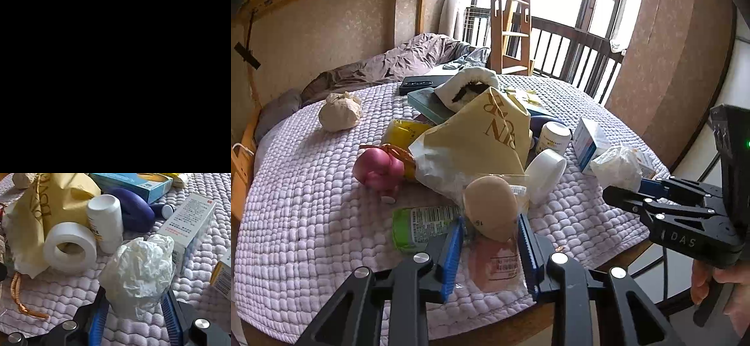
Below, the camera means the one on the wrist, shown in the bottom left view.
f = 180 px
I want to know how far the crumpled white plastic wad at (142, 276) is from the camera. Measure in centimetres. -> 9.1 centimetres
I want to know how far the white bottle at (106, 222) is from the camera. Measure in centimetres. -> 15.2 centimetres
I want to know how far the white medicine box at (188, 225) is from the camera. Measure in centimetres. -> 14.1 centimetres
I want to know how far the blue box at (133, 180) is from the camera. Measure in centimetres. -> 20.1 centimetres
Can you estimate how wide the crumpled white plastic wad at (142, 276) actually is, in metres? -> 0.033 metres
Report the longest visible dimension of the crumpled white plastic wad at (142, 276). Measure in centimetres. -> 5.2 centimetres
